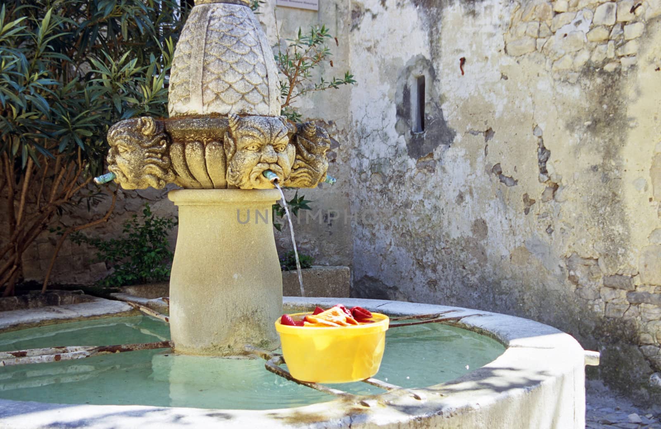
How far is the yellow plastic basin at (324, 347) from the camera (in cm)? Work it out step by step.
Edges: (276, 330), (389, 322)
Real size ≈ 34.2 cm
Size in pixels = √((389 − 276)² + (330 − 322)²) = 113 px
Focal length ≈ 650 px
Depth = focal length × real size / size in pixels = 650 × 34.2 / 113 = 196.7 cm
